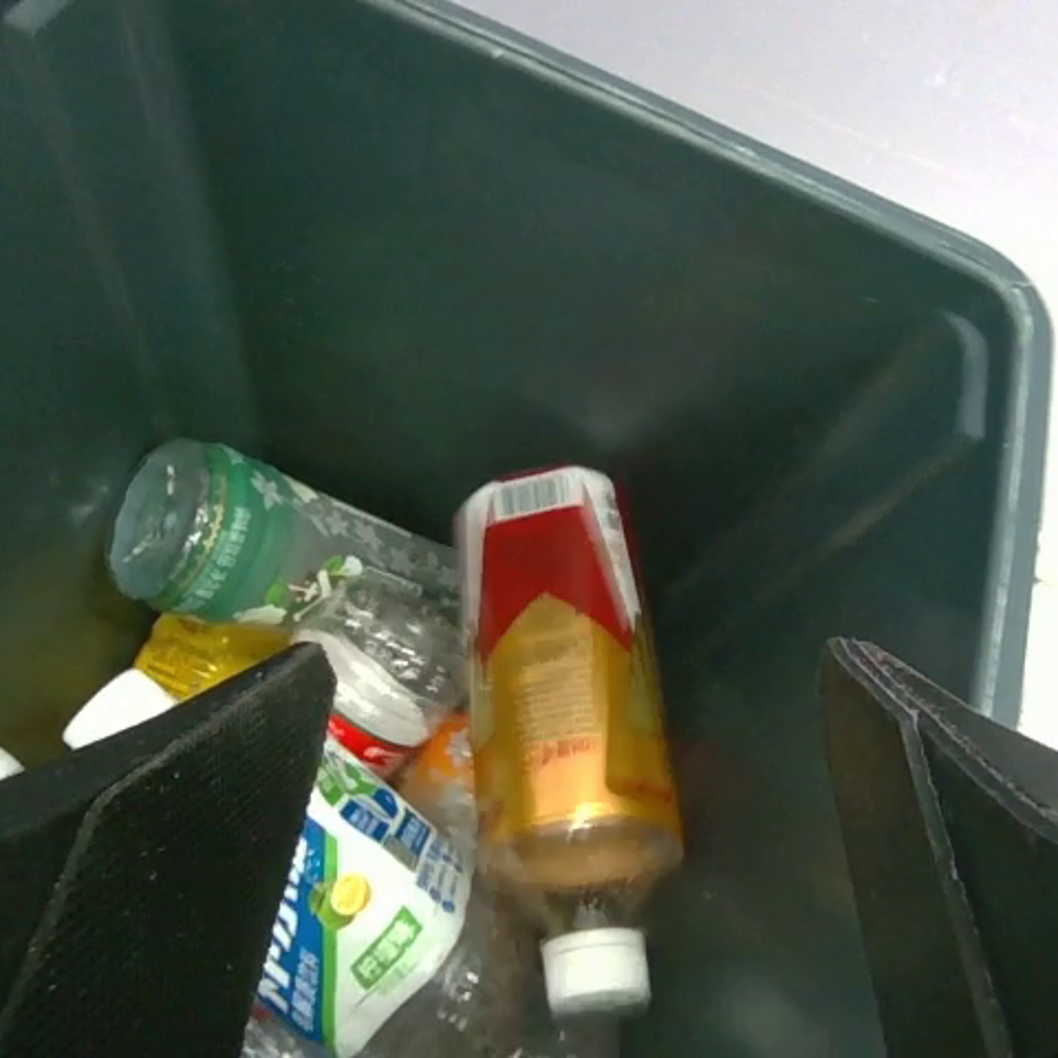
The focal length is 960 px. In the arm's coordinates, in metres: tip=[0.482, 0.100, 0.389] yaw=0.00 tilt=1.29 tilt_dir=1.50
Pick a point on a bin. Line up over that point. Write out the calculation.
Bin: at (303, 230)
Where the gripper would land: (450, 829)
Gap right in the picture ≈ -0.066 m
Gap up in the picture ≈ 0.168 m
Picture right, in the arm's axes = (cos(yaw), sin(yaw)) = (cos(0.00), sin(0.00)) = (1.000, 0.000)
Picture up, in the arm's axes = (-sin(yaw), cos(yaw)) = (0.000, 1.000)
Move = gap right × picture right + gap up × picture up = -0.066 × (1.000, 0.000) + 0.168 × (0.000, 1.000) = (-0.066, 0.168) m
Goal = tip + move = (0.482, 0.100) + (-0.066, 0.168) = (0.416, 0.268) m
Distance to move = √((-0.066)² + 0.168²) = 0.180 m
Already lined up (within 0.02 m)? 0.180 ≥ 0.02, so no
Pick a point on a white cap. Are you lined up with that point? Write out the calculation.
White cap: at (594, 959)
Where the gripper would land: (450, 829)
Gap right in the picture ≈ 0.044 m
Gap up in the picture ≈ -0.044 m
Picture right, in the arm's axes = (cos(yaw), sin(yaw)) = (cos(0.00), sin(0.00)) = (1.000, 0.000)
Picture up, in the arm's axes = (-sin(yaw), cos(yaw)) = (0.000, 1.000)
Move = gap right × picture right + gap up × picture up = 0.044 × (1.000, 0.000) + (-0.044) × (0.000, 1.000) = (0.044, -0.044) m
Goal = tip + move = (0.482, 0.100) + (0.044, -0.044) = (0.526, 0.056) m
Distance to move = √(0.044² + (-0.044)²) = 0.062 m
Lined up (within 0.02 m)? 0.062 ≥ 0.02, so no
